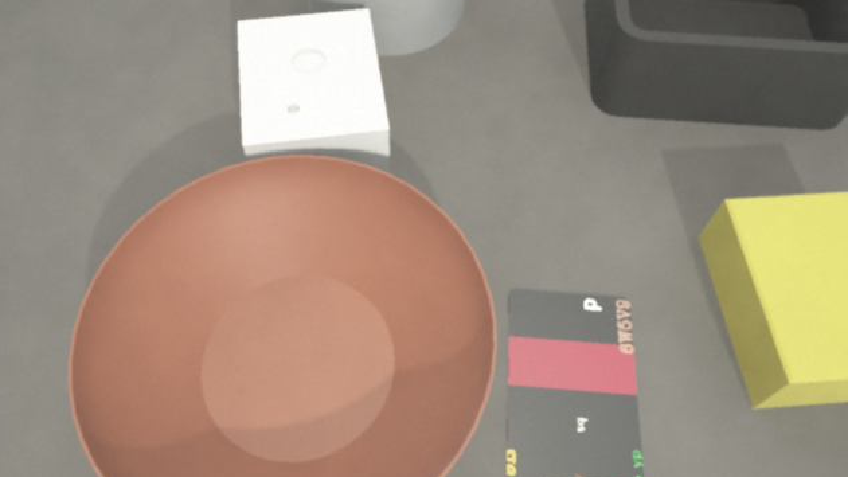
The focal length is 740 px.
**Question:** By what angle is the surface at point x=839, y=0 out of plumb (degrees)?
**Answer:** around 0 deg

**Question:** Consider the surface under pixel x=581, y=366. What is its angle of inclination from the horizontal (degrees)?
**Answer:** around 0 deg

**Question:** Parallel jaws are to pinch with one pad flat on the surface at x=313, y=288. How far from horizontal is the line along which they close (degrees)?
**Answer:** around 90 deg

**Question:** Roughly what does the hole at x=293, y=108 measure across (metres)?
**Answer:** around 0.006 m

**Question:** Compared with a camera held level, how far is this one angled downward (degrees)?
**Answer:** around 61 deg

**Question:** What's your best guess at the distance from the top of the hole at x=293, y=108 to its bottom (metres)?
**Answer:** around 0.004 m

